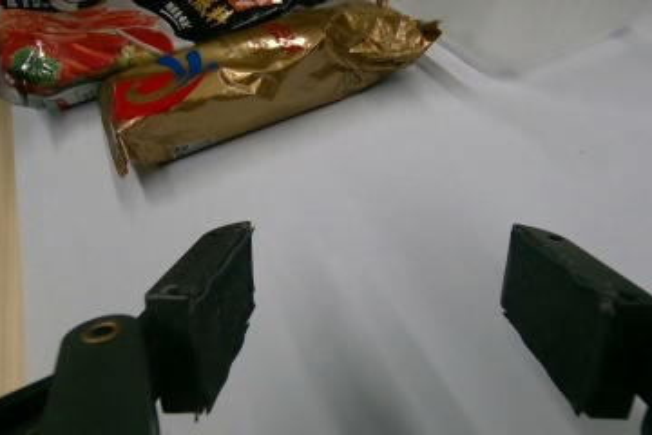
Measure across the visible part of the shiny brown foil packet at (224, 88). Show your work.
True size ≈ 16.5 cm
Opposite edges: (108, 130), (413, 20)
Size in the image = √((413 - 108)² + (130 - 20)²) = 324 px
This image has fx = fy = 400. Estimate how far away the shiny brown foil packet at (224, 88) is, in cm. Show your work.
Depth = focal length × true size / size in the image = 400 × 16.5 / 324 = 20.4 cm
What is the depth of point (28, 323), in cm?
15.5
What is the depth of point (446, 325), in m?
0.143
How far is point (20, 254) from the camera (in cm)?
17.7
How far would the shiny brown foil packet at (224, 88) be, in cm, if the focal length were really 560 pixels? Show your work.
Depth = focal length × true size / size in the image = 560 × 16.5 / 324 = 28.5 cm
